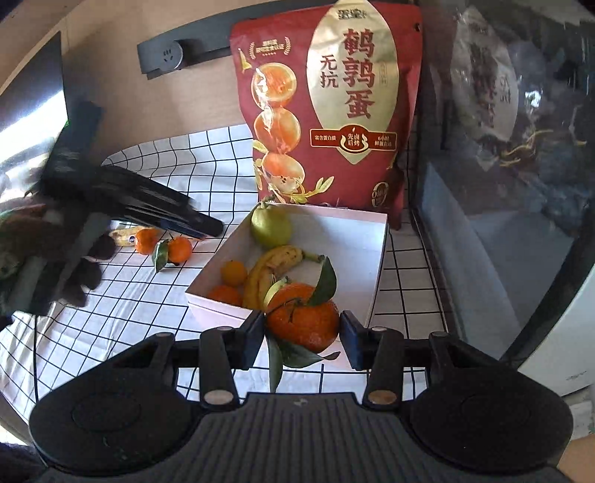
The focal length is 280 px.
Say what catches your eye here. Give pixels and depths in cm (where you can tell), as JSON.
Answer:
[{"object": "banana", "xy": [268, 268], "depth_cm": 35.2}, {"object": "green pear", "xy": [270, 227], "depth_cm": 37.6}, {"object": "red snack pouch", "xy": [327, 112], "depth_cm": 33.1}, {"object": "small yellow-orange fruit", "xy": [233, 272], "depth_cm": 34.0}, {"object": "white box", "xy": [379, 260]}, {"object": "orange", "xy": [225, 294], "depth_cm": 32.0}]

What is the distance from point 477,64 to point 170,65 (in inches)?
18.57

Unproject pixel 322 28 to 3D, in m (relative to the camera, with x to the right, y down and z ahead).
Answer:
(0.028, -0.288, 0.272)

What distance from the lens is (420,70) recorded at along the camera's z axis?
277 millimetres

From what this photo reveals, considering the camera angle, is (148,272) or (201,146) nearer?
(148,272)

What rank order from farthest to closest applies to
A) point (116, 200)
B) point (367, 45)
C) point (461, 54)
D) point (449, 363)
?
point (367, 45)
point (461, 54)
point (116, 200)
point (449, 363)

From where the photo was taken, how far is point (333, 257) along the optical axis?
0.393 m

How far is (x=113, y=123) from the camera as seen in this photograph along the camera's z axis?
0.481 metres

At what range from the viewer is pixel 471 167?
289 mm

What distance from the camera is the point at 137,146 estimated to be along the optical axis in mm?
516

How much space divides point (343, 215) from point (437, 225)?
0.129 metres

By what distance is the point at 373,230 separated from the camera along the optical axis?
1.230 feet

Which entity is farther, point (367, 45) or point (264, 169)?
point (264, 169)

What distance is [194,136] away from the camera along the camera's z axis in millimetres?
491

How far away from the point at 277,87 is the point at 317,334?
1.124ft

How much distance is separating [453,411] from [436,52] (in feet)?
1.255

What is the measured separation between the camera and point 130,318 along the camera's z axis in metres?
0.345

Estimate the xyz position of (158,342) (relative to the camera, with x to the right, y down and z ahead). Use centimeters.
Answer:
(-4.4, 2.8, 7.5)
